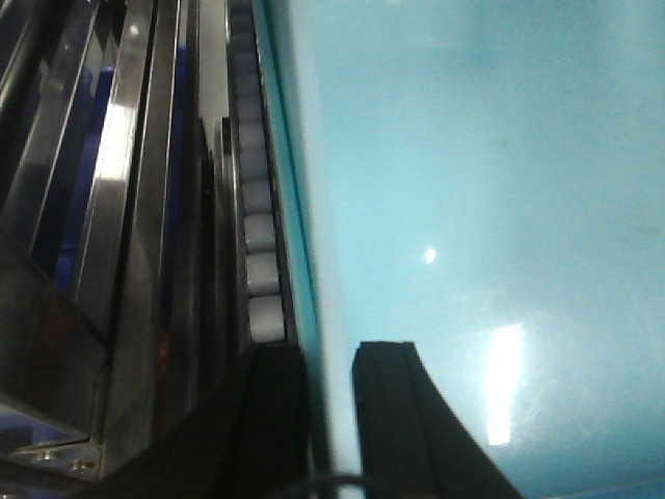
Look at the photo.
Q: Is the surface at (235,106) at a shallower depth than the surface at (456,245)? True or false?
A: false
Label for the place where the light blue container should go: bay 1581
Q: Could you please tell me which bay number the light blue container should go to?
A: The light blue container should go to bay 1581.
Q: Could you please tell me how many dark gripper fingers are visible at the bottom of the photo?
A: Two dark gripper fingers are visible.
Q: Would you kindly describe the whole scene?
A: A dark two-fingered gripper is positioned over the rim of a smooth, light blue container that fills the right side of the view. To the left are long, shiny metal bars and a row of small grey rollers, with some deep blue showing through the gaps.
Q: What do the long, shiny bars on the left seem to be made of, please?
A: They seem to be made of metal.
